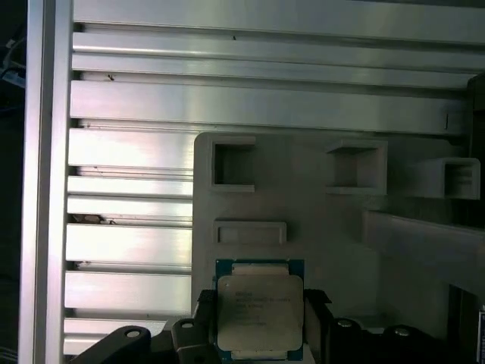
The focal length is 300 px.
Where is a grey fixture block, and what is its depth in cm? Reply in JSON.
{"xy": [359, 161], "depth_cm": 24.2}
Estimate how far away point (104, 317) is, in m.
0.252
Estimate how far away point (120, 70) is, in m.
0.249
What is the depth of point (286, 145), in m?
0.246
